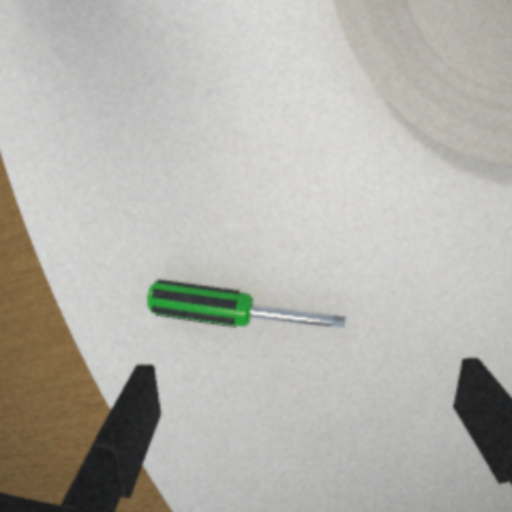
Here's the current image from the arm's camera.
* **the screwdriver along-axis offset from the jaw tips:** 19.0 centimeters
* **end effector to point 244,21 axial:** 20.9 centimeters
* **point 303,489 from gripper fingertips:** 34.0 centimeters
